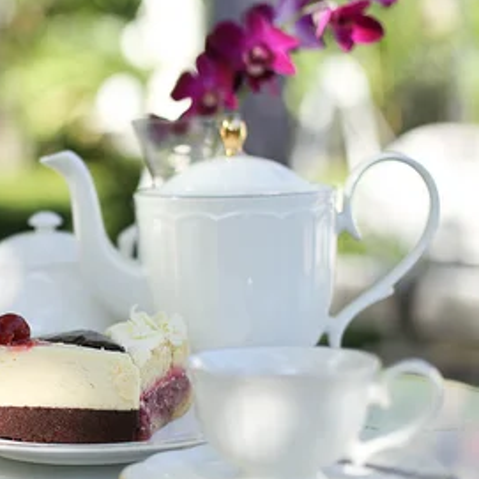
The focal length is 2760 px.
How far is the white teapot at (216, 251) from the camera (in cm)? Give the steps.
Edges: (74, 231), (435, 234)
Actual span ≈ 17.8 cm
Apparent span = sqrt((435 - 74)^2 + (234 - 231)^2) = 361 px
Depth = focal length * actual span / apparent span = 2760 * 17.8 / 361 = 136.1 cm
